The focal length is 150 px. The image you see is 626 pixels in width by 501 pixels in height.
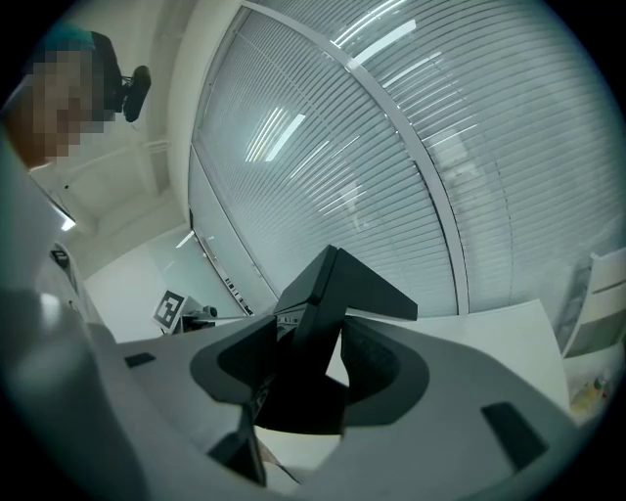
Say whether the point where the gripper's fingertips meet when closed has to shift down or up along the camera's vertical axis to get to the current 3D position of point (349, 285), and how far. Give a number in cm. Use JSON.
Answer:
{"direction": "up", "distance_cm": 2.8}

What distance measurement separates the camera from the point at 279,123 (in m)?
0.448

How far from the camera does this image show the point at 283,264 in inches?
33.69

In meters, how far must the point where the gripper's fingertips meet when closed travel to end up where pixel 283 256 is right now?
0.730

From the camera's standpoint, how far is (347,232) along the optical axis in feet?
1.684

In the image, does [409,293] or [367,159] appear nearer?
[367,159]

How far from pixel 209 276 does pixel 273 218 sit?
106.78 inches

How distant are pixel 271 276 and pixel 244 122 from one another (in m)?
0.926

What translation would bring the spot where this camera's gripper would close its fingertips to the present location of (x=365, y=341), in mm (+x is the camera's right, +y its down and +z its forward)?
(33, -6, -43)

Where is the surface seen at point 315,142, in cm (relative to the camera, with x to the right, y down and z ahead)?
(0.6, -34.2, 41.9)

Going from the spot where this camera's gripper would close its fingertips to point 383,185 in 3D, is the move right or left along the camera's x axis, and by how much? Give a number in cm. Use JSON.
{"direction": "right", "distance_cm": 20.4}

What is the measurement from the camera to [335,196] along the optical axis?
0.476 m

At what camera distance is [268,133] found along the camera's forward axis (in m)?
0.495

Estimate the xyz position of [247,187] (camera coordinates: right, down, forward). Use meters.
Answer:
(-0.352, -0.325, 0.723)

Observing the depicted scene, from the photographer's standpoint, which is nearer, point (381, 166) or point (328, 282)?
point (328, 282)

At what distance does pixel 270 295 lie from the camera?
1.144 metres

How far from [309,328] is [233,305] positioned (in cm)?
327.5

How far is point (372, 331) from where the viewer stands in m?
0.064

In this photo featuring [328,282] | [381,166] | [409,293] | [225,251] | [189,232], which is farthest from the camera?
[189,232]

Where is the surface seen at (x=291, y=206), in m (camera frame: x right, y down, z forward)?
(-0.092, -0.174, 0.610)

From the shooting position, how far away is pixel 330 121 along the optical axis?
36.0cm

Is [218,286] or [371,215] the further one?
[218,286]

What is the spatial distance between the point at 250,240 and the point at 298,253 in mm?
432

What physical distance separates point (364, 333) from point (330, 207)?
1.579 ft

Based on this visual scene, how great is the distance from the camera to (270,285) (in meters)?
1.101

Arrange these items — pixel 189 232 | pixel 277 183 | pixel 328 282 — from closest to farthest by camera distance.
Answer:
pixel 328 282 → pixel 277 183 → pixel 189 232

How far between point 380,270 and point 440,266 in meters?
0.203
